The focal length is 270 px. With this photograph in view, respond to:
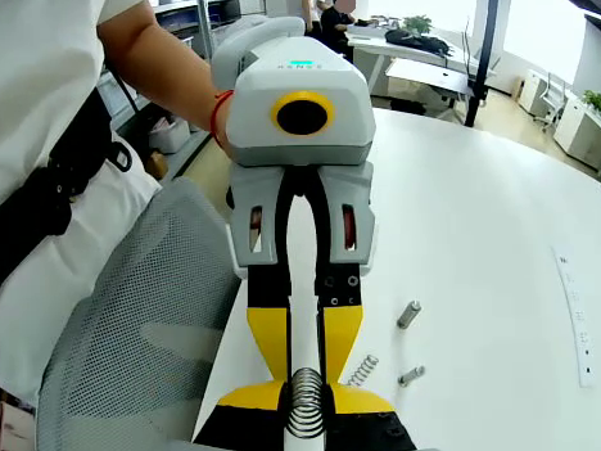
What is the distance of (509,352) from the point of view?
0.268 m

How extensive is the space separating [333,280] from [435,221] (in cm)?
36.8

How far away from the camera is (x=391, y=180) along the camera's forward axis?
0.506m

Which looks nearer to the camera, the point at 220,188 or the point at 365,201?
the point at 365,201

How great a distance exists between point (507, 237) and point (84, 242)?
610 mm

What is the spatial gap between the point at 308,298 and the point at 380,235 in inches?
6.13

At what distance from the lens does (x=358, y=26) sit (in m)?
2.049

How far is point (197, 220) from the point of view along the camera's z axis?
1.114 ft

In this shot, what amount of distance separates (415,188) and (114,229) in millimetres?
487

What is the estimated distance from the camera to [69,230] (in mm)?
152

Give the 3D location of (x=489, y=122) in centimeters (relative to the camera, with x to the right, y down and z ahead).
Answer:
(219.5, -126.9, 247.0)

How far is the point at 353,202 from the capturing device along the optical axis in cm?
15.2

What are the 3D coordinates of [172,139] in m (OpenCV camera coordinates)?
(-0.853, -0.599, 1.635)

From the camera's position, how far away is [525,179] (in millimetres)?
530

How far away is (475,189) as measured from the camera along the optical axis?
0.493 meters

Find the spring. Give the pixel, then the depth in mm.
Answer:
(306, 391), 102 mm

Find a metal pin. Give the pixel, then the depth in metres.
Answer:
[409,312], 0.284 metres

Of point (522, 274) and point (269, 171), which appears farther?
point (522, 274)

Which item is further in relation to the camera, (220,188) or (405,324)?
(220,188)
